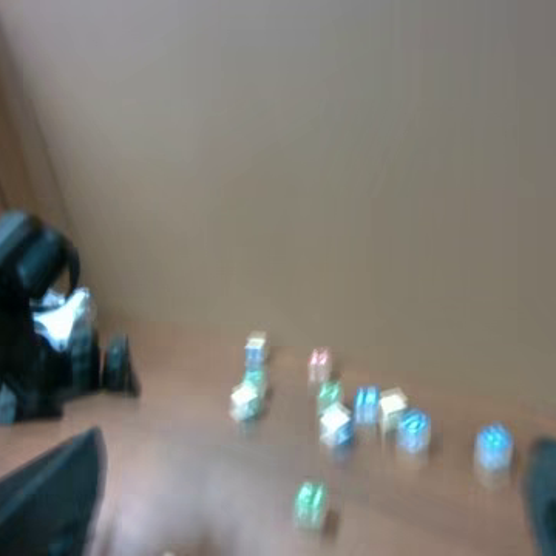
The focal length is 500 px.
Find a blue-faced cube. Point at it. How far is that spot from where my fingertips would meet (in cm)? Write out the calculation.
Where the fingertips would meet: pixel (313, 460), depth ≈ 9.5 cm
Blue-faced cube: pixel (366, 399), depth ≈ 67.8 cm
Ahead = object depth - fingertip depth = 67.8 - 9.5 = 58.3 cm
Right of the fingertips ≈ 7.0 cm
Down from the fingertips ≈ 13.1 cm
Total distance = √(ahead² + right² + down²) = √(58.3² + 7.0² + 13.1²) = 60.2 cm
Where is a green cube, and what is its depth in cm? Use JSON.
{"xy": [311, 499], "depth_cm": 53.6}
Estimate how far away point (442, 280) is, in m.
0.653
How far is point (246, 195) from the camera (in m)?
0.760
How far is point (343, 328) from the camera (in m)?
0.779
